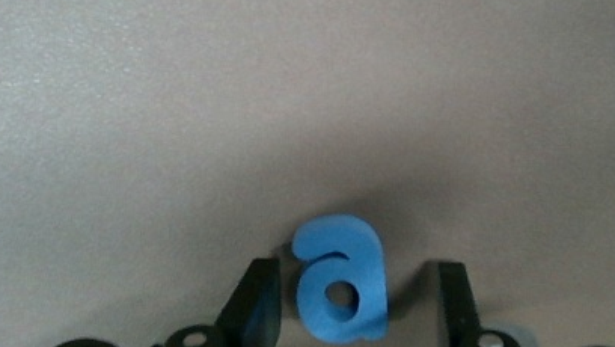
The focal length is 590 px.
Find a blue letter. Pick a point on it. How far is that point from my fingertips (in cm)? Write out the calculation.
Where the fingertips would meet: at (356, 310), depth ≈ 16.4 cm
Blue letter: at (339, 249), depth ≈ 15.3 cm
Ahead = object depth - fingertip depth = 15.3 - 16.4 = -1.1 cm
Right of the fingertips ≈ -0.4 cm
Down from the fingertips ≈ -2.0 cm
Straight-line distance = sqrt(ahead^2 + right^2 + down^2) = sqrt((-1.1)^2 + (-0.4)^2 + (-2.0)^2) = 2.3 cm
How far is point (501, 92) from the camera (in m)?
0.156
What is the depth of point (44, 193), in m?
0.155
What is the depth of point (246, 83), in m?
0.153
